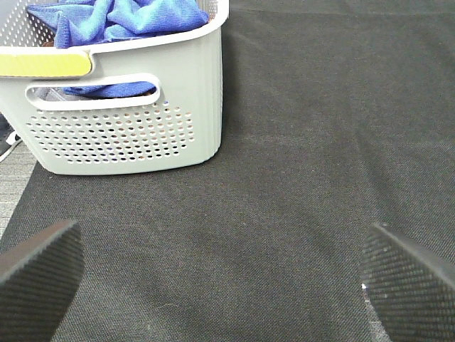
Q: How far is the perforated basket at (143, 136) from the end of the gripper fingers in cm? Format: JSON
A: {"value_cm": 28.5}
